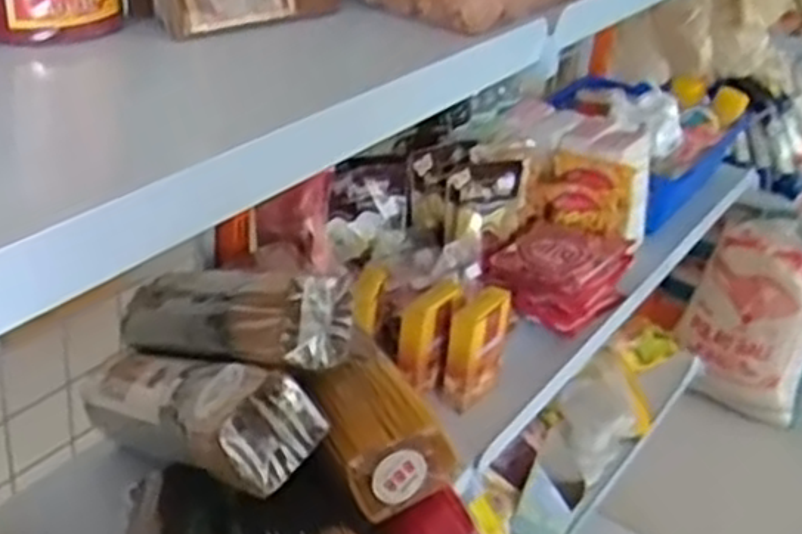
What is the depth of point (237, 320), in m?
0.687
